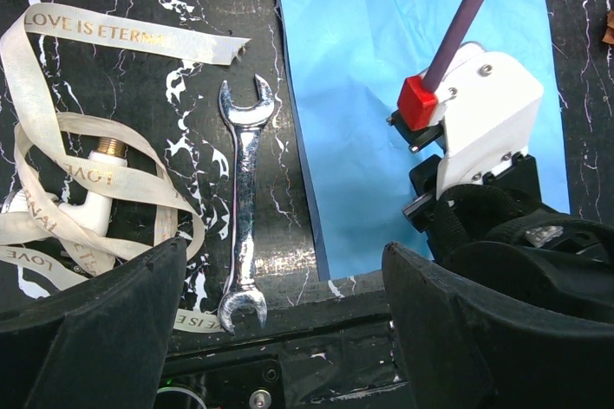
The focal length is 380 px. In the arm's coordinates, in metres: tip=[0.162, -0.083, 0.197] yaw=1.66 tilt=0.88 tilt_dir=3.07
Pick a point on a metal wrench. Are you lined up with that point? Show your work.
Metal wrench: at (244, 119)
Spot straight below the gripper: (245, 222)
Gap right in the picture ≈ -0.001 m
Gap up in the picture ≈ 0.088 m
Picture right, in the arm's axes = (cos(yaw), sin(yaw)) = (cos(1.66), sin(1.66)) = (-0.089, 0.996)
Picture up, in the arm's axes = (-sin(yaw), cos(yaw)) = (-0.996, -0.089)
Move = gap right * picture right + gap up * picture up = -0.001 * (-0.089, 0.996) + 0.088 * (-0.996, -0.089) = (-0.088, -0.009) m
New position = tip + move = (0.162, -0.083) + (-0.088, -0.009) = (0.074, -0.092) m
Length of the move = sqrt((-0.088)^2 + (-0.009)^2) = 0.088 m
Lined up (within 0.02 m)? 0.088 >= 0.02, so no
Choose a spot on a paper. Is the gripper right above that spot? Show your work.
Paper: at (364, 36)
Spot straight below the gripper: (245, 222)
Gap right in the picture ≈ 0.106 m
Gap up in the picture ≈ 0.168 m
Picture right, in the arm's axes = (cos(yaw), sin(yaw)) = (cos(1.66), sin(1.66)) = (-0.089, 0.996)
Picture up, in the arm's axes = (-sin(yaw), cos(yaw)) = (-0.996, -0.089)
Move = gap right * picture right + gap up * picture up = 0.106 * (-0.089, 0.996) + 0.168 * (-0.996, -0.089) = (-0.177, 0.091) m
New position = tip + move = (0.162, -0.083) + (-0.177, 0.091) = (-0.015, 0.008) m
Length of the move = sqrt((-0.177)^2 + 0.091^2) = 0.199 m
Lined up (within 0.02 m)? 0.199 >= 0.02, so no
